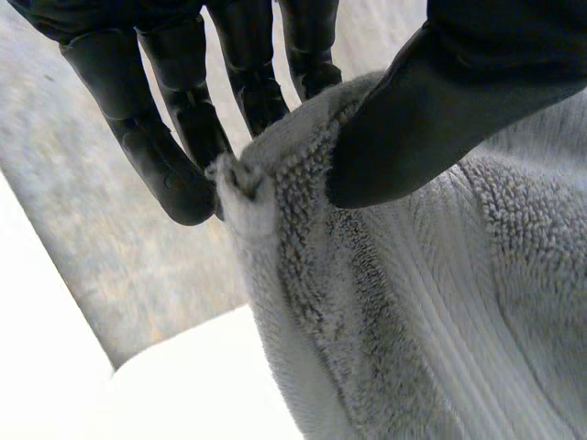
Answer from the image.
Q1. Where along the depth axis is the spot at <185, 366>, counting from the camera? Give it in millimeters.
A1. 535

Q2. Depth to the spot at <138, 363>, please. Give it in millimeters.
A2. 605

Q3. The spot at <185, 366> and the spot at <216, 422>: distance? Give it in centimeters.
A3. 16.4

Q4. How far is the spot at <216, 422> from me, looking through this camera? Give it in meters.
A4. 0.390

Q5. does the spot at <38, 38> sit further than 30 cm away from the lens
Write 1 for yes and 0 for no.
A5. 1

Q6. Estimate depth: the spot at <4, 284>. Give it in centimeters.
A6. 46.9

